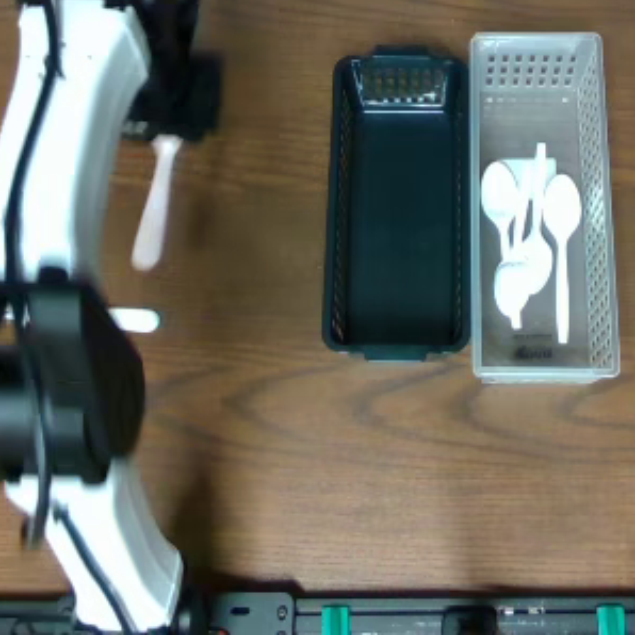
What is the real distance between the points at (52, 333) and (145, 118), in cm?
30.9
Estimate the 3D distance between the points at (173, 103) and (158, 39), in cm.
12.1
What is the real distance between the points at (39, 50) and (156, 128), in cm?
20.4
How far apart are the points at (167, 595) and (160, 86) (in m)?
0.353
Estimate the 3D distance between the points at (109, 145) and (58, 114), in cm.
3.7
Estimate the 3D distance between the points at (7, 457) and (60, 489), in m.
0.040
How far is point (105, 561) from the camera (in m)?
0.592
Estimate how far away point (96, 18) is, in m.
0.545
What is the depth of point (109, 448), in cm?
49.6
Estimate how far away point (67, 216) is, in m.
0.484
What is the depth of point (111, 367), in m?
0.496
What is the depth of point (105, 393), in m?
0.487
